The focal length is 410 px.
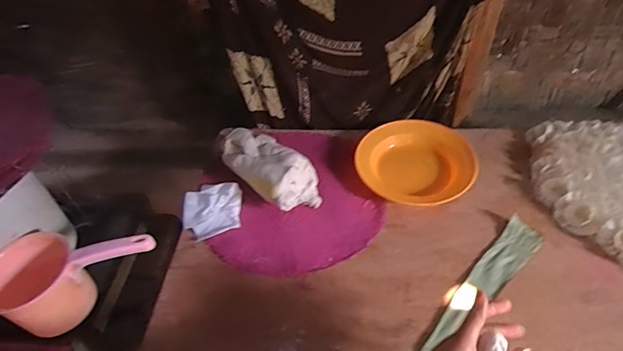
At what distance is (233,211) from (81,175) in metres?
0.67

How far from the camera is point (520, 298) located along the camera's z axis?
0.62 meters

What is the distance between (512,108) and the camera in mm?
1046

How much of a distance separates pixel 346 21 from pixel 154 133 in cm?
68.4

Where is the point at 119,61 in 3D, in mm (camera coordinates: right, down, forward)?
(-502, -298, 1076)

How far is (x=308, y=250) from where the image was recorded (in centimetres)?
68.9

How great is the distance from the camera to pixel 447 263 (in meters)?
0.67

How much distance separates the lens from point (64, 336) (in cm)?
73.7

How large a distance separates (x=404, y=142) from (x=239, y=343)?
0.49m

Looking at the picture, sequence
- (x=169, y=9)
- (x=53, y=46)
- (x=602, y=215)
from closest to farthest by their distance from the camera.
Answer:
(x=602, y=215), (x=169, y=9), (x=53, y=46)

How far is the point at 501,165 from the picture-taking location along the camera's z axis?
79.8cm

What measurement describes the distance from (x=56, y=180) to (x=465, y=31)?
1.12 meters

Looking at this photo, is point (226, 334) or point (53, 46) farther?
point (53, 46)

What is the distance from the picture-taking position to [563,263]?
65.1cm

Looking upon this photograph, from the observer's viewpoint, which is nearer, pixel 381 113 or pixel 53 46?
pixel 381 113

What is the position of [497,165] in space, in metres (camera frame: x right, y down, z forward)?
(0.364, -0.020, 0.800)

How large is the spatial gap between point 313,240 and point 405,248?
15.5cm

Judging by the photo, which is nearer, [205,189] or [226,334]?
[226,334]

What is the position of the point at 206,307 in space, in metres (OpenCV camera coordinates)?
(-0.163, 0.205, 0.636)

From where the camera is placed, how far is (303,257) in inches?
26.84

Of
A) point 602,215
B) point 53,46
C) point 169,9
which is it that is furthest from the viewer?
point 53,46

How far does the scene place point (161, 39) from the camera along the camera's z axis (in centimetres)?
99.5

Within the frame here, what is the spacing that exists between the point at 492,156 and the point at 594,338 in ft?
1.18
